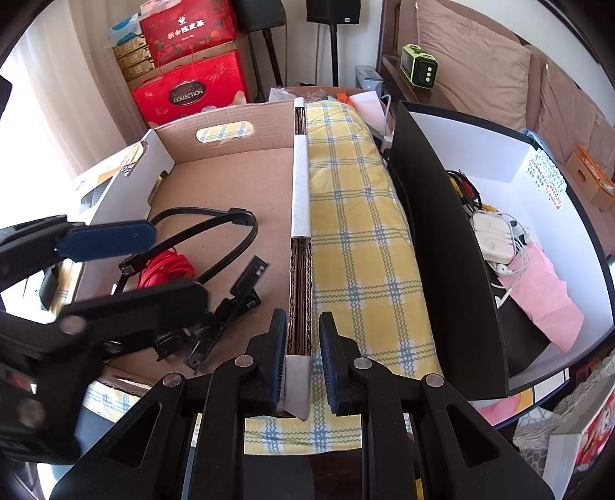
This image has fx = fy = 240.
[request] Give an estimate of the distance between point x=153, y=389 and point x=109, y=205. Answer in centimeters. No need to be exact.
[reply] About 19 centimeters apart.
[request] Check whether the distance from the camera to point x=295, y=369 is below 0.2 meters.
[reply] Yep.
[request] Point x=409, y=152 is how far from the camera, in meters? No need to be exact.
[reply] Looks like 0.24 meters.
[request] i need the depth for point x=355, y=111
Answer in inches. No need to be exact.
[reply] Roughly 12 inches from the viewpoint.
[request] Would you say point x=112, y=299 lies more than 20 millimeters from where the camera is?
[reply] Yep.
